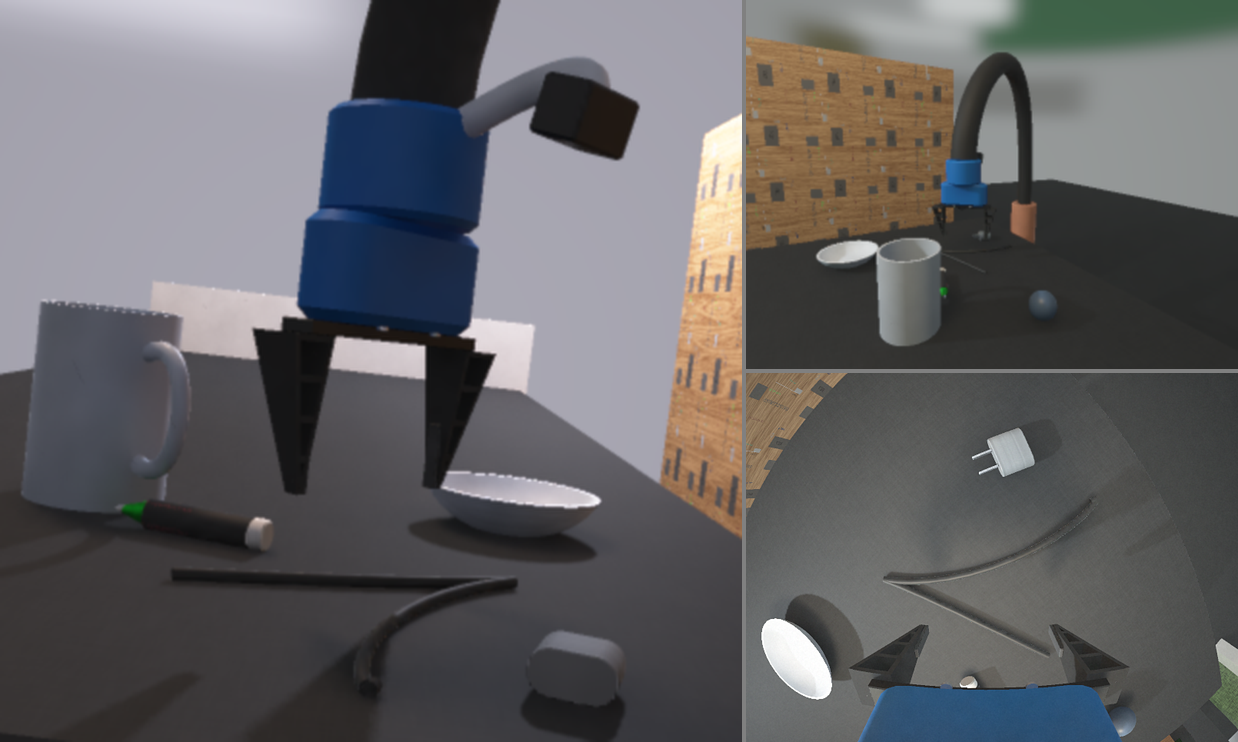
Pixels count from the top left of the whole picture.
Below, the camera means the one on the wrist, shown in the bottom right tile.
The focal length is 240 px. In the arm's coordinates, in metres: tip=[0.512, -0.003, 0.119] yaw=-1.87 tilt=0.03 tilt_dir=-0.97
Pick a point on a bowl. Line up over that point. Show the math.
Bowl: pixel (797, 658)
Where the gripper would land: (987, 603)
Offset right in the picture ≈ -0.231 m
Offset up in the picture ≈ -0.084 m
Picture right, in the arm's axes = (cos(yaw), sin(yaw)) = (cos(-1.87), sin(-1.87)) = (-0.295, -0.956)
Picture up, in the arm's axes = (-sin(yaw), cos(yaw)) = (0.956, -0.295)
Move = offset right × picture right + offset up × picture up = -0.231 × (-0.295, -0.956) + (-0.084) × (0.956, -0.295) = (-0.012, 0.246) m
New position = tip + move = (0.512, -0.003) + (-0.012, 0.246) = (0.500, 0.243) m
Distance to move = √((-0.012)² + 0.246²) = 0.246 m
Already lined up (within 0.02 m)? 0.246 ≥ 0.02, so no
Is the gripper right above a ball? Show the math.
Ball: pixel (1122, 720)
Where the gripper would land: (987, 603)
Offset right in the picture ≈ 0.154 m
Offset up in the picture ≈ -0.147 m
Picture right, in the arm's axes = (cos(yaw), sin(yaw)) = (cos(-1.87), sin(-1.87)) = (-0.295, -0.956)
Picture up, in the arm's axes = (-sin(yaw), cos(yaw)) = (0.956, -0.295)
Move = offset right × picture right + offset up × picture up = 0.154 × (-0.295, -0.956) + (-0.147) × (0.956, -0.295) = (-0.186, -0.104) m
New position = tip + move = (0.512, -0.003) + (-0.186, -0.104) = (0.326, -0.107) m
Distance to move = √((-0.186)² + (-0.104)²) = 0.213 m
Lined up (within 0.02 m)? 0.213 ≥ 0.02, so no
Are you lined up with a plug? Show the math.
Plug: pixel (1009, 452)
Where the gripper would land: (987, 603)
Offset right in the picture ≈ 0.014 m
Offset up in the picture ≈ 0.120 m
Picture right, in the arm's axes = (cos(yaw), sin(yaw)) = (cos(-1.87), sin(-1.87)) = (-0.295, -0.956)
Picture up, in the arm's axes = (-sin(yaw), cos(yaw)) = (0.956, -0.295)
Move = offset right × picture right + offset up × picture up = 0.014 × (-0.295, -0.956) + 0.120 × (0.956, -0.295) = (0.111, -0.049) m
New position = tip + move = (0.512, -0.003) + (0.111, -0.049) = (0.623, -0.052) m
Distance to move = √(0.111² + (-0.049)²) = 0.121 m
Lined up (within 0.02 m)? 0.121 ≥ 0.02, so no
